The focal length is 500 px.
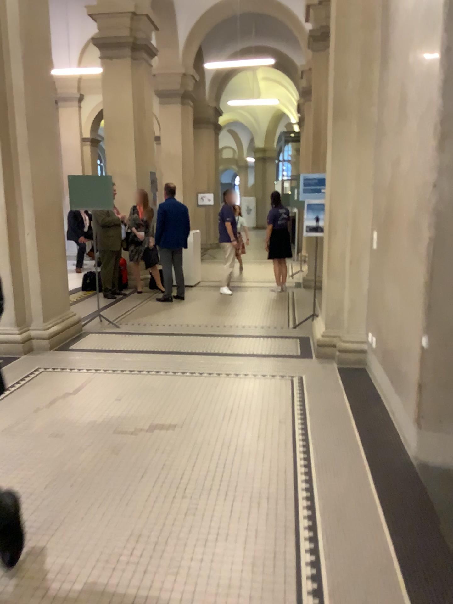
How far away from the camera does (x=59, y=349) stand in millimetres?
4902

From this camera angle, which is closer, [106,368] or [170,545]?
[170,545]

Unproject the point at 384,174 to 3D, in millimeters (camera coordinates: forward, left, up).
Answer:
(3854, -1227, 932)

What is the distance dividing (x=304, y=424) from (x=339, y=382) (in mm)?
899

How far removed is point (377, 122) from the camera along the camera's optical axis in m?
3.96

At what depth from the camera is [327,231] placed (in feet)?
15.8

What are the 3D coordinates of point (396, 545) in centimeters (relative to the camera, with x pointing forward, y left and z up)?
(216, -74, -108)

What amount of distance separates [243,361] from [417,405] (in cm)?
214

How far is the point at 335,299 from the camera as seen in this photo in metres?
4.80

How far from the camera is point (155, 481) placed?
105 inches

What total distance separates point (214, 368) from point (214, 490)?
6.56 ft

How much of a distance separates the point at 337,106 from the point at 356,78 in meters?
0.32

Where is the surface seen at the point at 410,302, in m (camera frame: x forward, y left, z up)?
(2.88, -1.07, -0.04)

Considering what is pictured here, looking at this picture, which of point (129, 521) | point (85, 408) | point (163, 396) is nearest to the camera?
point (129, 521)

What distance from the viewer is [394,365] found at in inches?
136

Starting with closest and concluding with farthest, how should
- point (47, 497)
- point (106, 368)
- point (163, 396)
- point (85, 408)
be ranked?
point (47, 497) < point (85, 408) < point (163, 396) < point (106, 368)

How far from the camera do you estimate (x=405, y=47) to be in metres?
3.25

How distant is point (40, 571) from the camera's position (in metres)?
2.02

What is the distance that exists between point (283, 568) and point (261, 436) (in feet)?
3.77

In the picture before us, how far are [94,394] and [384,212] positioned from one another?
8.81 feet

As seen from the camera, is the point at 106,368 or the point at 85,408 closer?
the point at 85,408

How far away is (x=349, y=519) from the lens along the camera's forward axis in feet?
7.70
